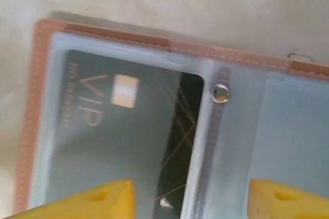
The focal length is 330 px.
[INFO] lateral correction for the silvery VIP credit card located at (110,118): left
[INFO] forward distance from the jaw tips along the approach axis to the silvery VIP credit card located at (110,118) (centimeters): 3.3
